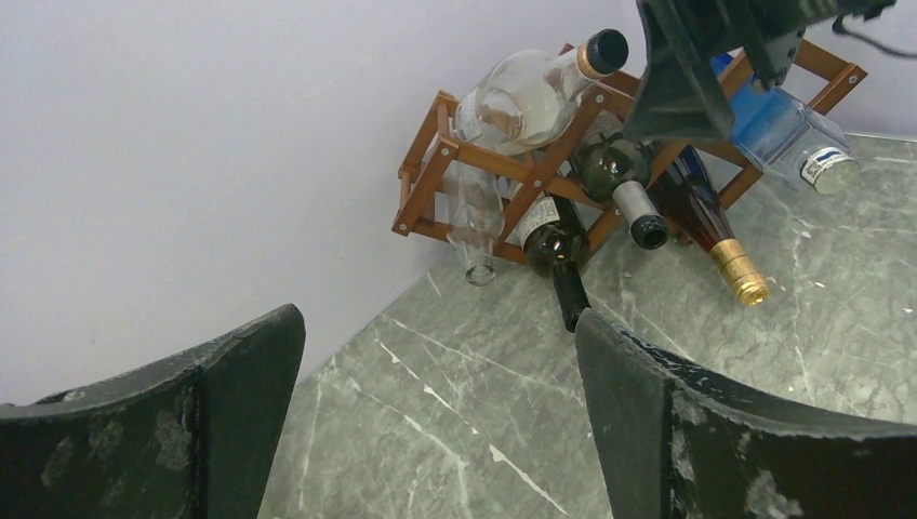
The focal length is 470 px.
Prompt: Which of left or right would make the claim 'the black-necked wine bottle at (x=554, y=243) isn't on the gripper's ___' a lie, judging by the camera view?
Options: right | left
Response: right

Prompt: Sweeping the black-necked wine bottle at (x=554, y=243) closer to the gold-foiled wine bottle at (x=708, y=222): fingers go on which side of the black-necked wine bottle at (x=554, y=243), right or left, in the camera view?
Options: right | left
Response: left

